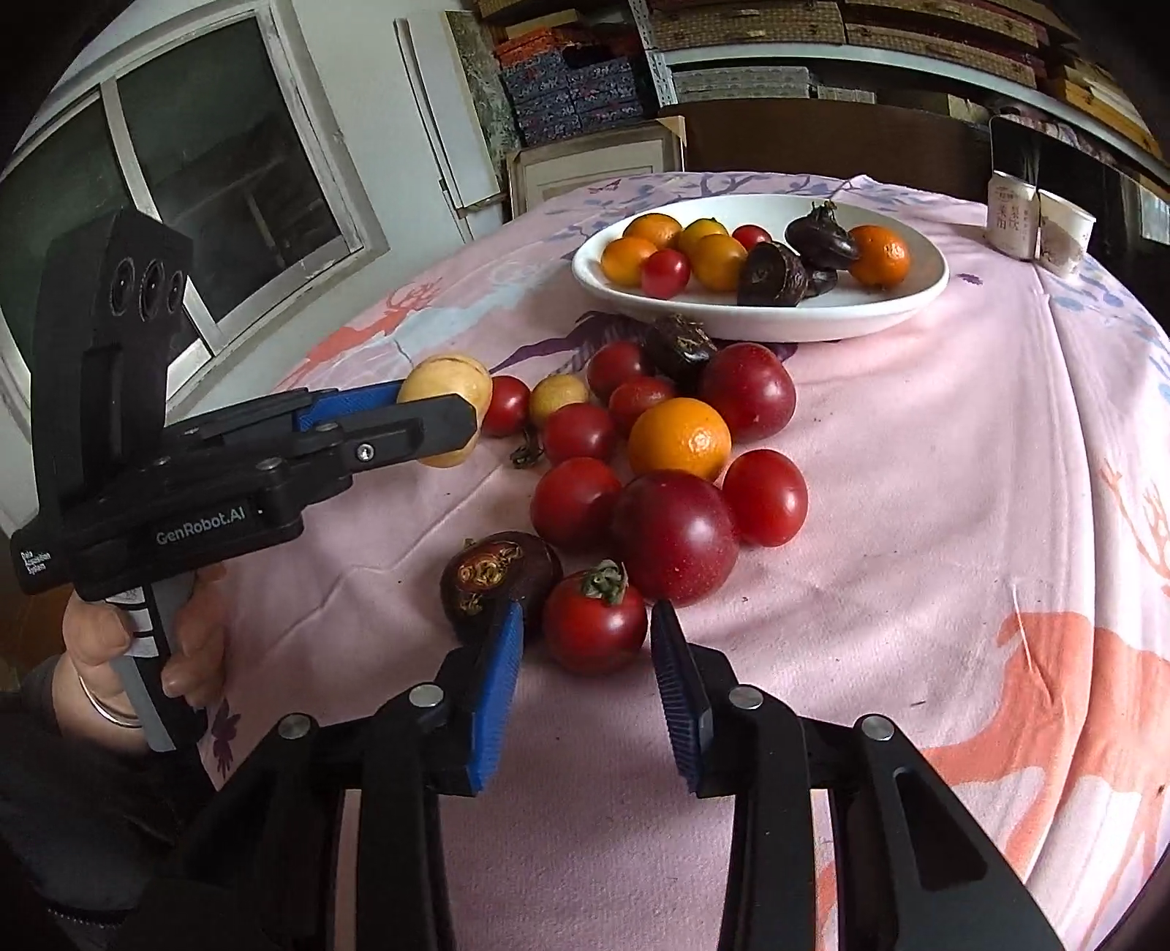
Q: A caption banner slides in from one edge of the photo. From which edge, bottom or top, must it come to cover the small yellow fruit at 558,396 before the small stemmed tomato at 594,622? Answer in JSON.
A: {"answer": "top"}
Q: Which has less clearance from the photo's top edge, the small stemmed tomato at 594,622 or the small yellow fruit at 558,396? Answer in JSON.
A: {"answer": "the small yellow fruit"}
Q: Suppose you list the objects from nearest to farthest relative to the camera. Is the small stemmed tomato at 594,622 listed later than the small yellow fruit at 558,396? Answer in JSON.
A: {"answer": "no"}
